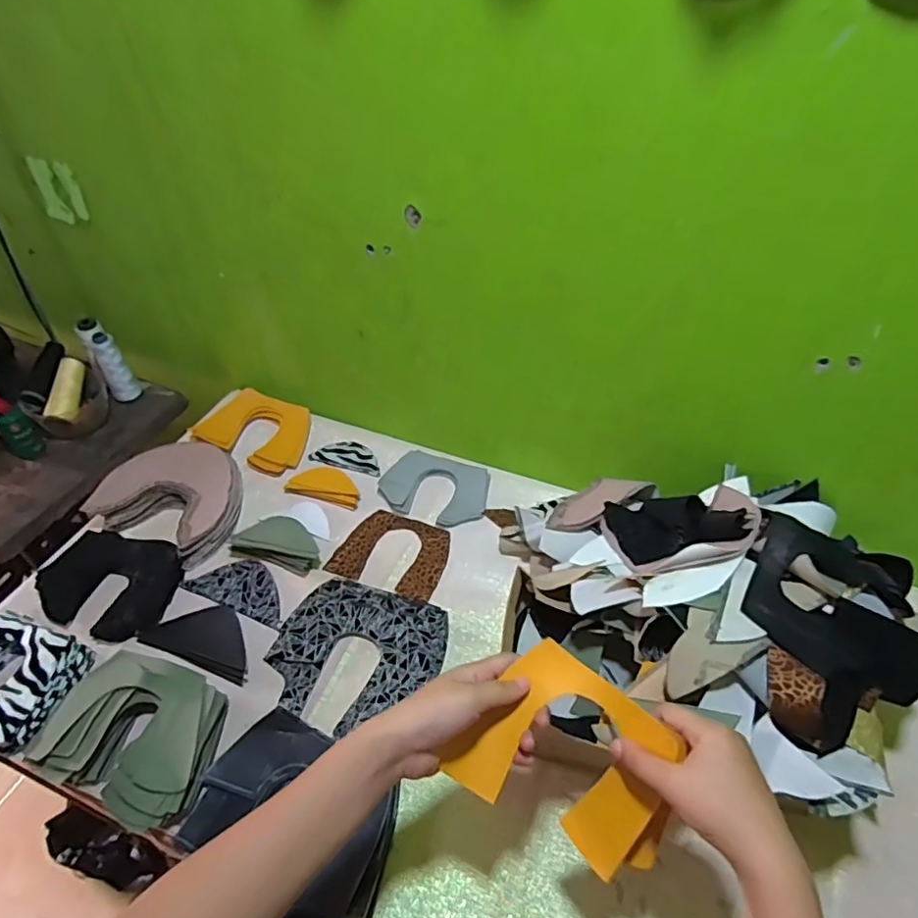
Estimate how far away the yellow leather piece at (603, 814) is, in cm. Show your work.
Edge pixels: (470, 729), (652, 865)
Actual size ≈ 16.3 cm
Size in the image = √((652 − 470)² + (865 − 729)²) = 227 px
Focal length ≈ 590 px
Distance from the camera = focal length × actual size / size in the image = 590 × 16.3 / 227 = 42.4 cm
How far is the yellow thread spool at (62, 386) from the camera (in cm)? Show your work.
Edge pixels: (79, 359), (58, 421)
Actual size ≈ 10.3 cm
Size in the image = √((79 − 58)² + (421 − 359)²) = 65 px
Distance from the camera = focal length × actual size / size in the image = 590 × 10.3 / 65 = 93.5 cm
